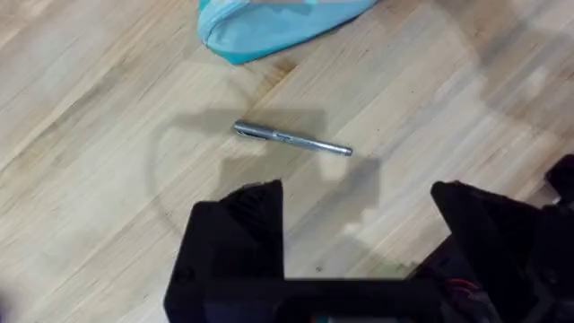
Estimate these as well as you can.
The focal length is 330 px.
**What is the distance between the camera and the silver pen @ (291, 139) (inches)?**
15.1 in

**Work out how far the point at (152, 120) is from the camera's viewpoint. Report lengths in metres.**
0.373 m

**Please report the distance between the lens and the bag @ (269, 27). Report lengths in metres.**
0.326 m

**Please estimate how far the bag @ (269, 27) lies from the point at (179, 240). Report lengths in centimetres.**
25.8 cm

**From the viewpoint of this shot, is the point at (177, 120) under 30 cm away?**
nope

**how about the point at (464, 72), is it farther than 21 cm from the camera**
yep

